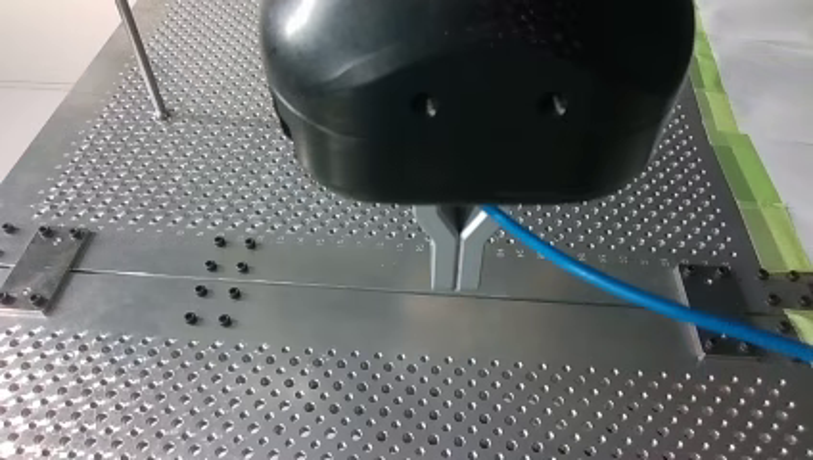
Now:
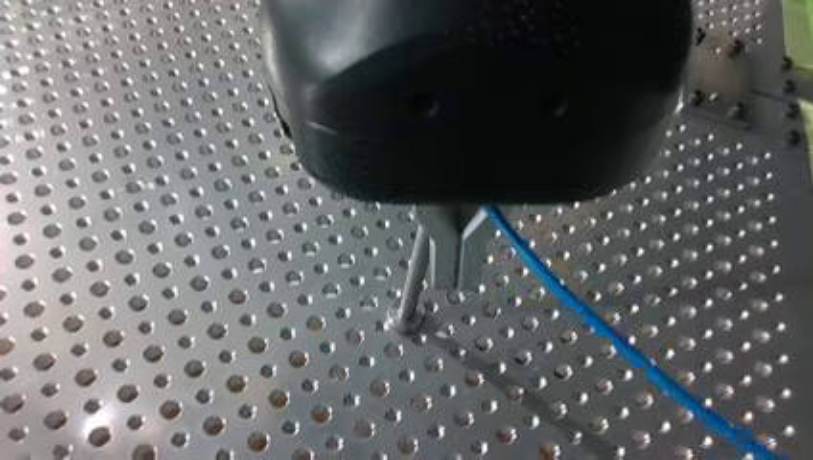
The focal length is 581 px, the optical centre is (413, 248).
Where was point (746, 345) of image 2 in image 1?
out of view
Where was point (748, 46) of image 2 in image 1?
[728, 265]
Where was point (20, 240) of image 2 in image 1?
out of view
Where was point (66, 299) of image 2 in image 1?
out of view
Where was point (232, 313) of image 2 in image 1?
out of view
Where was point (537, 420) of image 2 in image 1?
out of view
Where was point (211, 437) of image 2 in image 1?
out of view
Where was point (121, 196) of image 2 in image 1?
out of view
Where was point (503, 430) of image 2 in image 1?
out of view
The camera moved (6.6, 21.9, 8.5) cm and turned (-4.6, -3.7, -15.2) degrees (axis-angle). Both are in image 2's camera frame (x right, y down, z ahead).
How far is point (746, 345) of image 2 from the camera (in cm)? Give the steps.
Same point in image 1: out of view, so can't triangulate
Depth ≈ 30.5 cm
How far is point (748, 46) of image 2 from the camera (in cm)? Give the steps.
Same point in image 1: (728, 265)
Lens distortion: small
With the camera's turn undone = (728, 265) rotated by (4.6, 3.7, 15.2) degrees = (766, 308)
Parallax in y = 308 - 46 = 262 px
Pixels from centre = 308 - 248 = 60 px
Depth = (focal length · move down - pixels from centre · move ahead) / parallax = (581 · 21.9 - 60 · 8.5) / 262 = (12723.9 - 510) / 262 = 12213.9 / 262 = 46.6 cm
